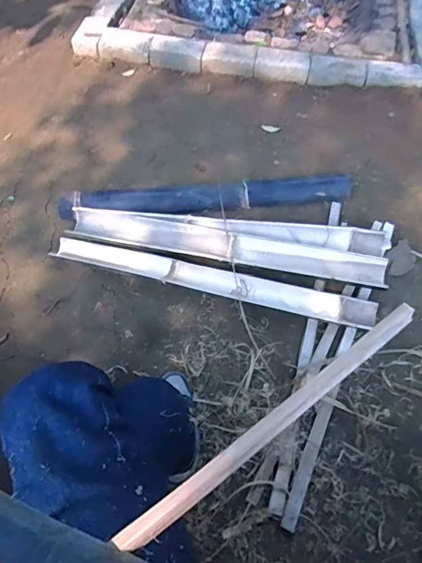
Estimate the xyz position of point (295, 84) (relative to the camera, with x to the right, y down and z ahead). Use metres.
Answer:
(0.341, -0.796, 1.822)

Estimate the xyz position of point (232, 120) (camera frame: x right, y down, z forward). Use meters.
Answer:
(0.082, -0.607, 1.702)

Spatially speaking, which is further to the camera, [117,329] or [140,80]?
[140,80]

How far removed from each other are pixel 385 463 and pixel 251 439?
816 mm

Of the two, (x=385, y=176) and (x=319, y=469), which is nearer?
(x=319, y=469)

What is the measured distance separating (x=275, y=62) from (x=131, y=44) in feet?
1.930

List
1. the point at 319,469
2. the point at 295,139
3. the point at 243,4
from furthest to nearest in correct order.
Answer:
the point at 243,4 > the point at 295,139 > the point at 319,469

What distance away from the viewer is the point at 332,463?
3.316ft

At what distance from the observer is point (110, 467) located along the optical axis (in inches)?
16.43

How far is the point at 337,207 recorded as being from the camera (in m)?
1.431

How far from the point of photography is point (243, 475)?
3.233 feet

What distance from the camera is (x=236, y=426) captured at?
104.9 cm

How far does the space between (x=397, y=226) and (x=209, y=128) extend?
0.754 meters

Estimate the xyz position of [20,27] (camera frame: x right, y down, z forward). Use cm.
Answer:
(-84.9, -113.1, 201.3)

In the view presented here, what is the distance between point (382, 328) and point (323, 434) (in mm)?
711

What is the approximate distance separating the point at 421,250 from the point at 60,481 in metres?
1.249

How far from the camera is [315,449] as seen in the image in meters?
1.020

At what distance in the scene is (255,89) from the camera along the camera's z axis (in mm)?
1809

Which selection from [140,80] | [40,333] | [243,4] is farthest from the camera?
[243,4]

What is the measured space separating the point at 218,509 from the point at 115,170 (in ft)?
3.612

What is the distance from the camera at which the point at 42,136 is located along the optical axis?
1641mm

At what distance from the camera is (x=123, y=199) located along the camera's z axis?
141.0cm

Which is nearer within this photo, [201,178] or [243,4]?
[201,178]
